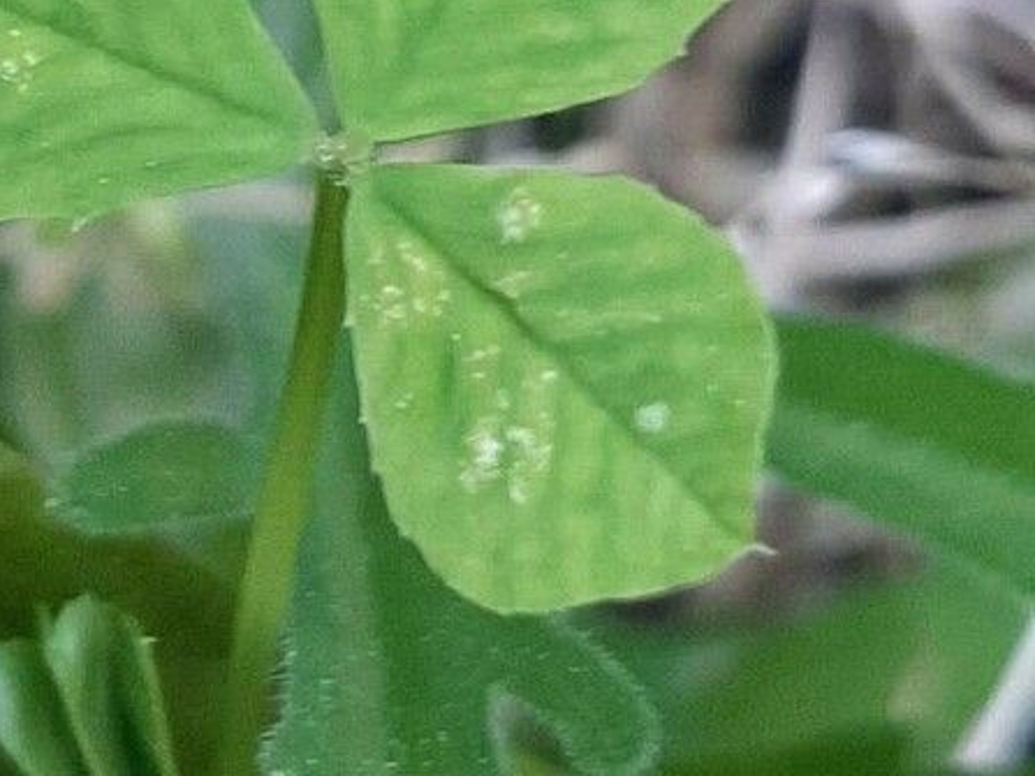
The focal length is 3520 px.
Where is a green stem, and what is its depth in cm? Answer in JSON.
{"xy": [285, 492], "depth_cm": 8.7}
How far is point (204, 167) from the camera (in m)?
0.09
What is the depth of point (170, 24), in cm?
8.7
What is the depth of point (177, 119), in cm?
8.7
